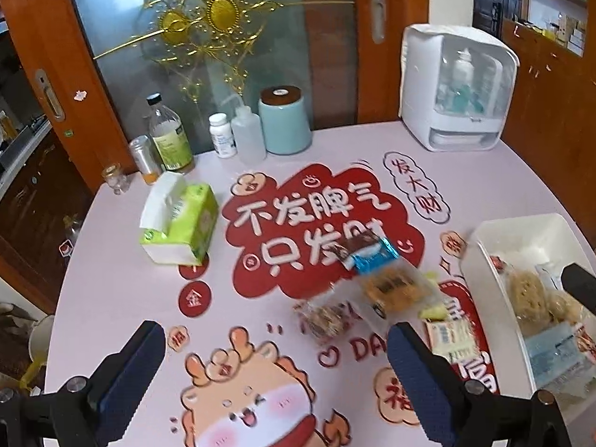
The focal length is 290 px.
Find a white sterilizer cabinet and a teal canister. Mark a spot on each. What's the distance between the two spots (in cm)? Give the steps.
White sterilizer cabinet: pixel (456, 87), depth ≈ 47.1 cm
Teal canister: pixel (284, 120), depth ≈ 56.1 cm
Offset in the image plane ≈ 39.0 cm
Depth offset = 56.1 - 47.1 = 9.0 cm
Straight-line distance = sqrt(offset in the image plane^2 + depth offset^2) = sqrt(39.0^2 + 9.0^2) = 40.0 cm
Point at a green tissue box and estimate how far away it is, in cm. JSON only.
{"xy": [181, 223], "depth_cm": 44.0}
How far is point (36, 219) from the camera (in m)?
1.125
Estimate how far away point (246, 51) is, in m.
0.534
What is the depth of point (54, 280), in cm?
118.6
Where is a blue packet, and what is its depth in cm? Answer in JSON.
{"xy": [371, 254], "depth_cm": 41.4}
